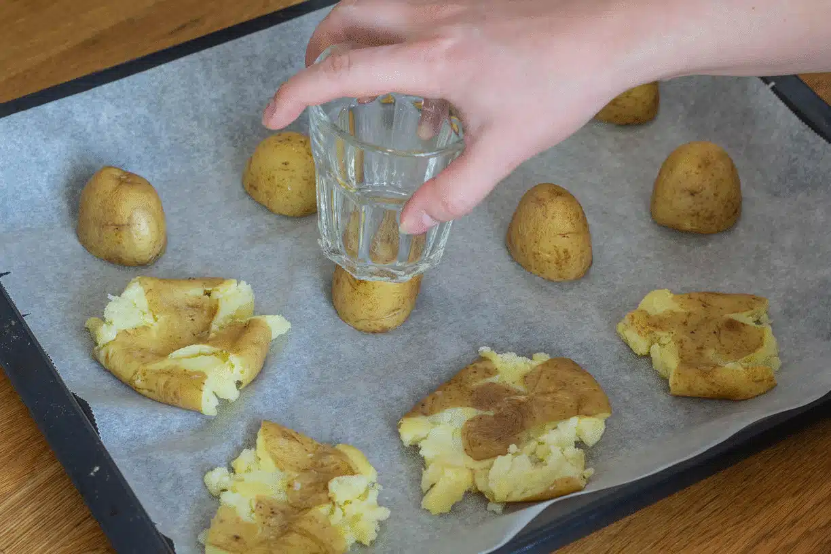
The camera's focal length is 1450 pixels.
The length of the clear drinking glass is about 10.8 centimeters.
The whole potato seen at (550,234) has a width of 4.4 centimeters.
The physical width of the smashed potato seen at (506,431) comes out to 9.1 centimeters.
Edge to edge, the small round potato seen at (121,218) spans 4.5 centimeters.
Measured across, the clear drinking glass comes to 6.8 centimeters.
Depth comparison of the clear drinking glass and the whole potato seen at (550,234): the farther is the whole potato.
